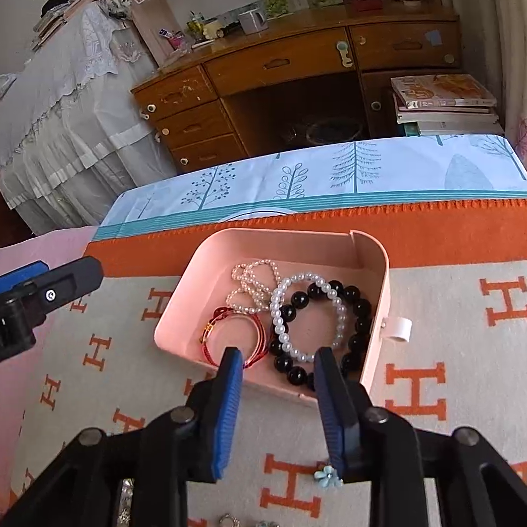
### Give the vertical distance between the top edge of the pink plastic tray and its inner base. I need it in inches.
1.7 in

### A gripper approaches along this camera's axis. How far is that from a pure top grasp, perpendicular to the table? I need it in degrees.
43 degrees

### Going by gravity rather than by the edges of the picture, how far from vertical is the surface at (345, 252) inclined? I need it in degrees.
3 degrees

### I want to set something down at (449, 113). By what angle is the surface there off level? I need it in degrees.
83 degrees

